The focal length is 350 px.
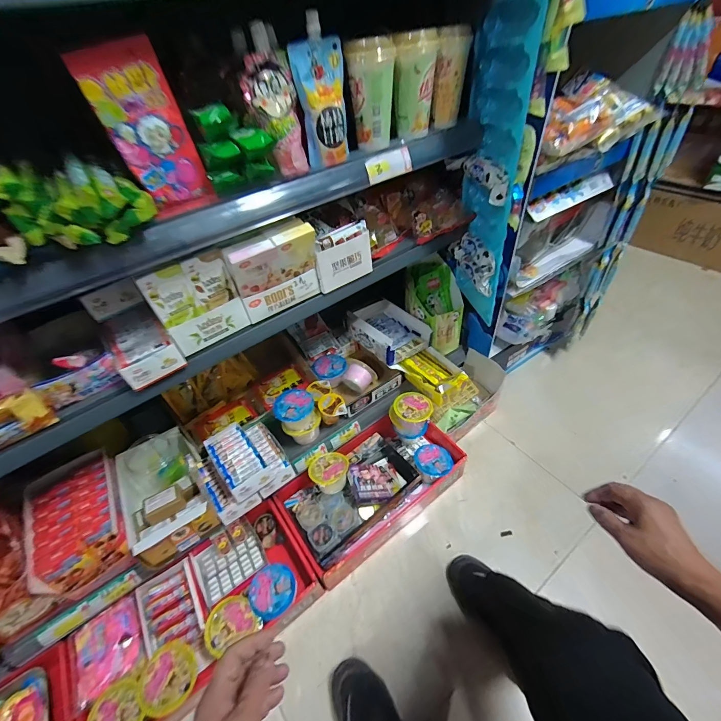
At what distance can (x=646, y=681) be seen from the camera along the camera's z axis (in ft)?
1.07

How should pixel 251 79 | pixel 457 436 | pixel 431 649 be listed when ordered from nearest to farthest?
1. pixel 251 79
2. pixel 431 649
3. pixel 457 436

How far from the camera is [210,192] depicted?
1.568ft

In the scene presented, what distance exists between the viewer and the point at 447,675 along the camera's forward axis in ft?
2.29

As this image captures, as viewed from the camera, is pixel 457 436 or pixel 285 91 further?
pixel 457 436

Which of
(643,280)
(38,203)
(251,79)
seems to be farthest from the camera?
(643,280)

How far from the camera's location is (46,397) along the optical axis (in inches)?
19.96

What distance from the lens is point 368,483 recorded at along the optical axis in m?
0.85

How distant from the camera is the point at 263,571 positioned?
739 mm

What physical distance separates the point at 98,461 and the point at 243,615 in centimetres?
43.6

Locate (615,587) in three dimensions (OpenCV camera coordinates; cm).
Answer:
(55.3, 49.2, 76.1)

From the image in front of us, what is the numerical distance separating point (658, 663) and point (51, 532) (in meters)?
1.17

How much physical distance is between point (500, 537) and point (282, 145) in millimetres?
948

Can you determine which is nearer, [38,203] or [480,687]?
[38,203]

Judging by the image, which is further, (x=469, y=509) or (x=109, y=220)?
(x=469, y=509)

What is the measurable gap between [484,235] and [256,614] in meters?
0.91

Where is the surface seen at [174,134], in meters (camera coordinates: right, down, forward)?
(-0.229, -0.277, 0.430)

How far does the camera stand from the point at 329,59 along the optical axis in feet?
1.63

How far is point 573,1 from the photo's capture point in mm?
497

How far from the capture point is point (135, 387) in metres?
0.53

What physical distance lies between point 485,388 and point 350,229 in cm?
70.2

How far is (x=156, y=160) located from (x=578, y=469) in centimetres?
140.0

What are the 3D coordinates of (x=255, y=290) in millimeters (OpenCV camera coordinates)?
(-177, -118, 591)
